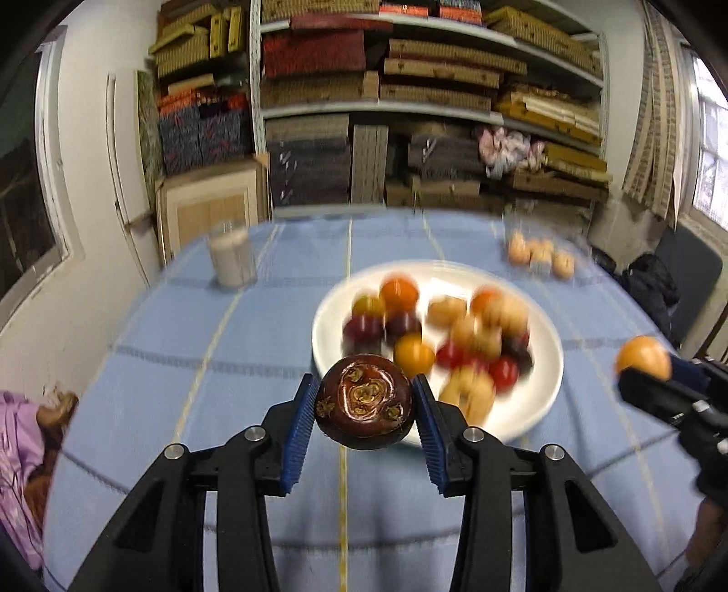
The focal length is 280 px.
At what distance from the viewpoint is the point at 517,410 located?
0.695ft

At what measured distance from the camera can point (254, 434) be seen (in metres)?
0.075

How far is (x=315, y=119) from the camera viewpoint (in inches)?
41.12

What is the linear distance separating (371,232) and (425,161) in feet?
2.873

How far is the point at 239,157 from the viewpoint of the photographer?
1117 millimetres

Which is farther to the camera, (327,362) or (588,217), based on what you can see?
(588,217)

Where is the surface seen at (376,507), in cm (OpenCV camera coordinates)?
(0.8, 14.3, 16.6)

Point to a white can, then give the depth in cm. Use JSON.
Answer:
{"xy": [230, 257], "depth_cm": 35.2}

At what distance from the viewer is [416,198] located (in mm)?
1258

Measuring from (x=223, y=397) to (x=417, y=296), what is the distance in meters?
0.233

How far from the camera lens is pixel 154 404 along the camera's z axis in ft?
0.715

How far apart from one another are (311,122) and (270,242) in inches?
35.74

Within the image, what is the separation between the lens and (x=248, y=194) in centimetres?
111.0

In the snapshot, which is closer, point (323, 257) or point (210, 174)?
point (323, 257)

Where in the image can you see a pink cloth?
(18, 451)

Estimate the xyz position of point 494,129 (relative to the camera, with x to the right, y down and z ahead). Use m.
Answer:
(0.644, -0.898, 1.072)

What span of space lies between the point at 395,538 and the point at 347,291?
255 millimetres

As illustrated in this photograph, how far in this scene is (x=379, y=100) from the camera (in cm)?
97.6

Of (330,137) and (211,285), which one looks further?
(330,137)

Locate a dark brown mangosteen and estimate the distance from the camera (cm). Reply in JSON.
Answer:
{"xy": [364, 403], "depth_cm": 10.2}
